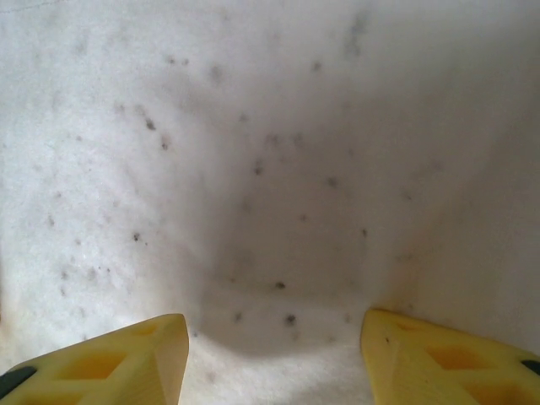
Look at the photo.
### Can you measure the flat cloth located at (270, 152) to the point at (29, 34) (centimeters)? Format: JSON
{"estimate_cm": 8.9}

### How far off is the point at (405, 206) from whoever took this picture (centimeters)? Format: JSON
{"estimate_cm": 7.5}

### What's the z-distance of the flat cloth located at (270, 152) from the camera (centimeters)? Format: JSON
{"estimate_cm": 8.1}

